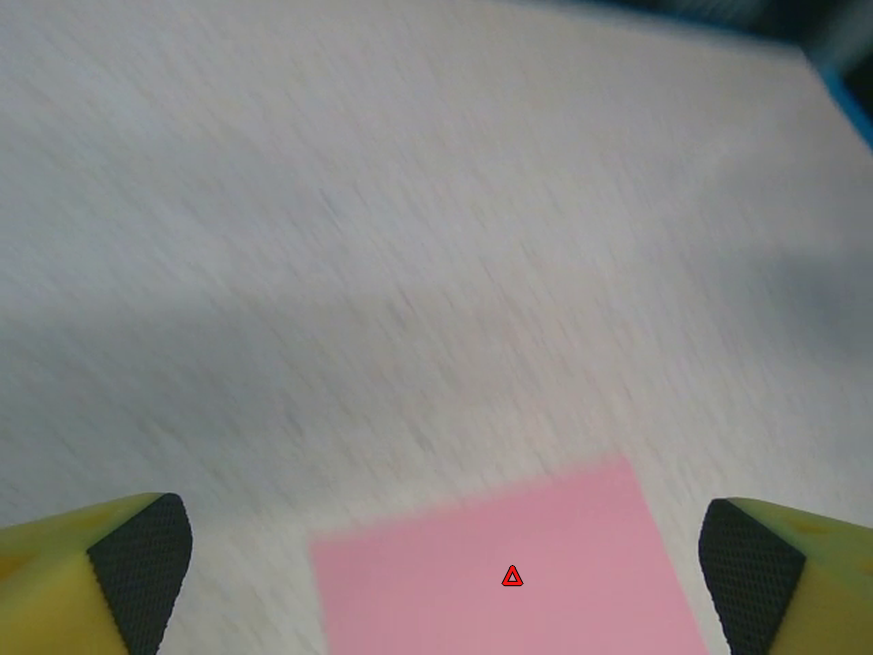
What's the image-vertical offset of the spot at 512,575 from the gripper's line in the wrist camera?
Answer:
You need 15.5 centimetres down.
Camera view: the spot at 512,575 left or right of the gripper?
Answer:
That's right.
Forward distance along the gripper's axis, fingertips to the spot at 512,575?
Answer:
Approx. 11.0 centimetres.
